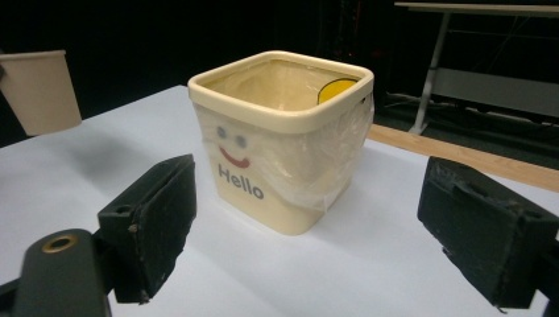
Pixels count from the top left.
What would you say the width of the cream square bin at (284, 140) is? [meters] roughly 0.185 meters
